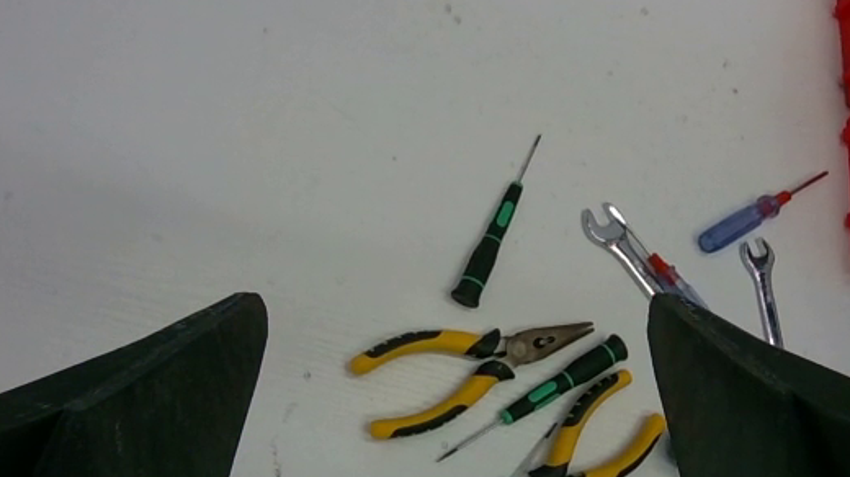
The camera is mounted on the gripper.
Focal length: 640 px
### Should a planner that only sees the left half of the picture be able to grasp the small screwdriver at x=767, y=206?
no

### Which way should the small screwdriver at x=767, y=206 slide to reach the farther side edge of the photo, right or left?
left

